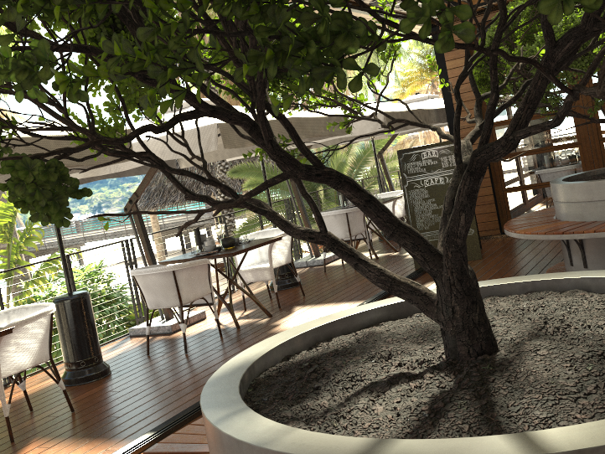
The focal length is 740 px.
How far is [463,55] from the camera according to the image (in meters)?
9.82

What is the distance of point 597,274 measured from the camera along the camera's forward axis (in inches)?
103

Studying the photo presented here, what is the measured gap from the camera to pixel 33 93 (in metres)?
0.99

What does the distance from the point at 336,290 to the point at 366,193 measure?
6411 mm

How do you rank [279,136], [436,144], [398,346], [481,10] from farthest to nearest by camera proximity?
[481,10], [436,144], [279,136], [398,346]

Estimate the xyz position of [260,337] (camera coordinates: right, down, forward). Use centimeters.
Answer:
(-37, 97, 659)

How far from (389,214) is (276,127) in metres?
4.71

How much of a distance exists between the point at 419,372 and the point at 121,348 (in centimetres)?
582

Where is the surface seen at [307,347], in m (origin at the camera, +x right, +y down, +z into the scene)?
(0.02, 0.41, 2.57)

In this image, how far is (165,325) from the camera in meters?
7.56

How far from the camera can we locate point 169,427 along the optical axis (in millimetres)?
4493

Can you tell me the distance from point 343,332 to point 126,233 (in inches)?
1631

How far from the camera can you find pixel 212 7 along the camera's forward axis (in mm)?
835

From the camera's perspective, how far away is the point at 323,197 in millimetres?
15084

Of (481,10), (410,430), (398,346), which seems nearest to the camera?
(410,430)

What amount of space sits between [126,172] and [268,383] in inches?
254

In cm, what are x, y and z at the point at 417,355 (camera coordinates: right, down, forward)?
(31, 34, 202)

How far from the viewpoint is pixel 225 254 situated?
691 centimetres

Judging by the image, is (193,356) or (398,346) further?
(193,356)

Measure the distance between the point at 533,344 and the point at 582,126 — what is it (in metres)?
8.20

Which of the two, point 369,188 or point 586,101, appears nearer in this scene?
point 586,101

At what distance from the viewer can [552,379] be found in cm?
168

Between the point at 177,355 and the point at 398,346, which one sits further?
the point at 177,355
